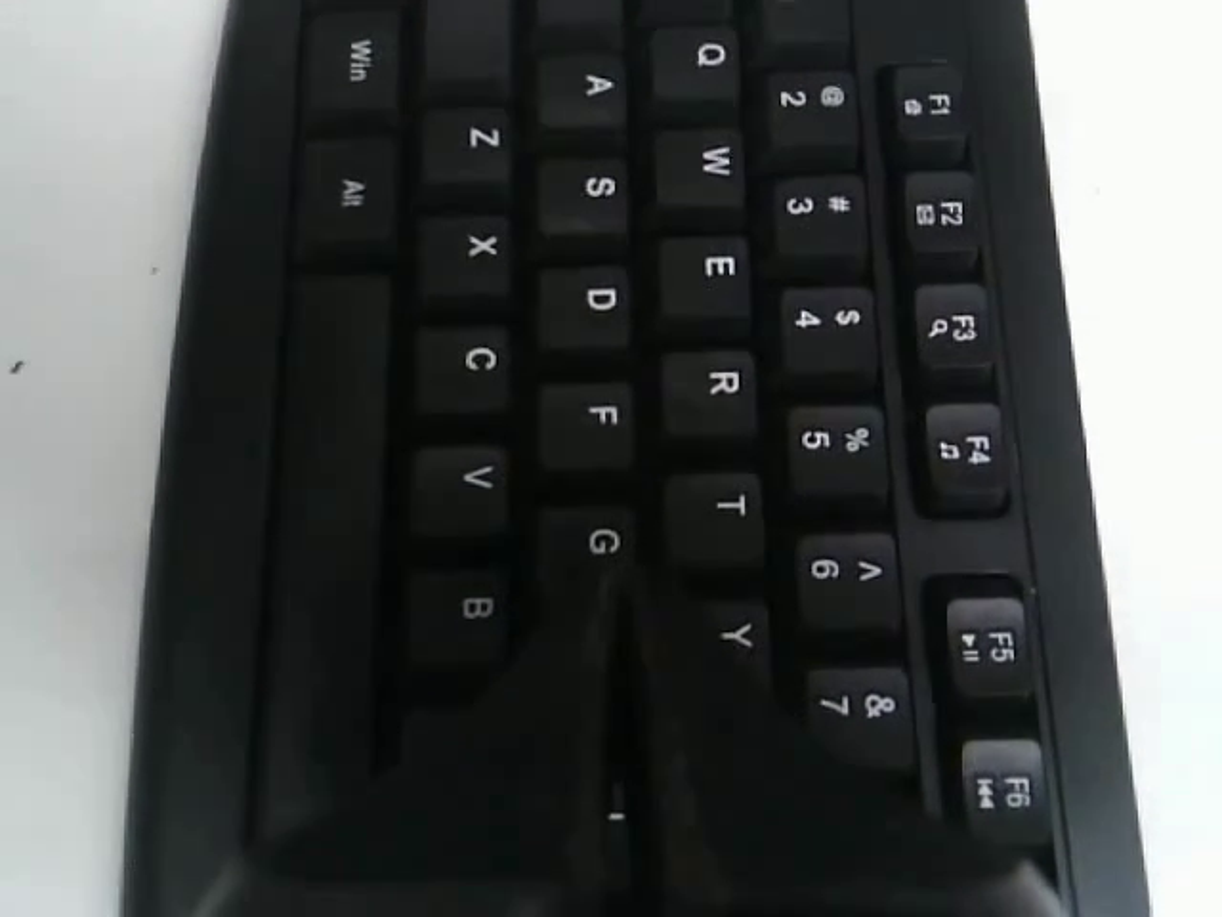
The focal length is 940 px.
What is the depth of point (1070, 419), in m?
0.15
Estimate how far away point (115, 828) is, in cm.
15.1
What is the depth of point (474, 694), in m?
0.14
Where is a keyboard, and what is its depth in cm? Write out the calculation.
Position in the image: (676, 287)
Endpoints: (163, 458), (1083, 458)
Apparent span = 1083 - 163 = 920 px
True span: about 14.4 cm
Depth = focal length * true span / apparent span = 940 * 14.4 / 920 = 14.7 cm
